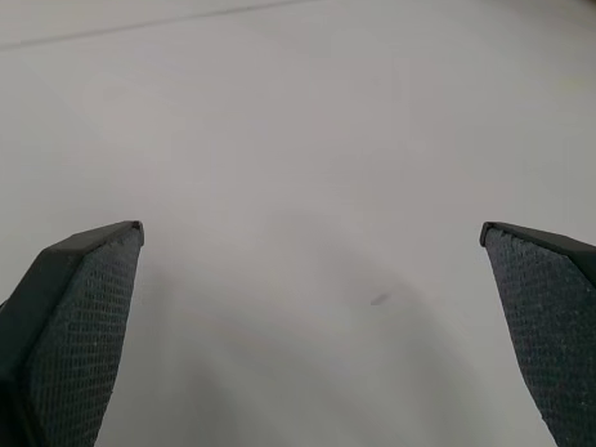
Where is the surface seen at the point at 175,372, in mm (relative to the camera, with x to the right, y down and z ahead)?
(-29, 35, 120)

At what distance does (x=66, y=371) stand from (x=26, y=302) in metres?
0.011

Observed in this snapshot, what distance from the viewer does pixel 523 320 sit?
0.092 metres

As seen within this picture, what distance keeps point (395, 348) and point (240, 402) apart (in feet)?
0.143

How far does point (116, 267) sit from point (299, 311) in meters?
0.065

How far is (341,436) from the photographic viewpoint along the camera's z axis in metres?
0.121

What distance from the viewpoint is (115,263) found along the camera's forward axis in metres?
0.088

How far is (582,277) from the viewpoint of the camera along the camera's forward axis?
0.074 meters

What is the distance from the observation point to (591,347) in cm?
7.3

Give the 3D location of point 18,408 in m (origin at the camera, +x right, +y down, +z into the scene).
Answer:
(-0.032, 0.022, 0.058)

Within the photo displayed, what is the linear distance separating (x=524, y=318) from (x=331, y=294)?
64 mm

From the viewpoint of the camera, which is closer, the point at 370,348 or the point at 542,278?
the point at 542,278

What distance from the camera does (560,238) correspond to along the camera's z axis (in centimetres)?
8.7

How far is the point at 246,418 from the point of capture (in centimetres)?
11.9

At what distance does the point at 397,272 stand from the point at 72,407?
0.106 meters

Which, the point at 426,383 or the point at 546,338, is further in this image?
the point at 426,383

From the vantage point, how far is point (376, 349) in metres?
0.137

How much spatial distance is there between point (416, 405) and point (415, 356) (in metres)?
0.013

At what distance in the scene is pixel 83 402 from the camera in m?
0.071

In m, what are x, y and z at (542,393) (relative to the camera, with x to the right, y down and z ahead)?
(0.040, 0.028, 0.087)
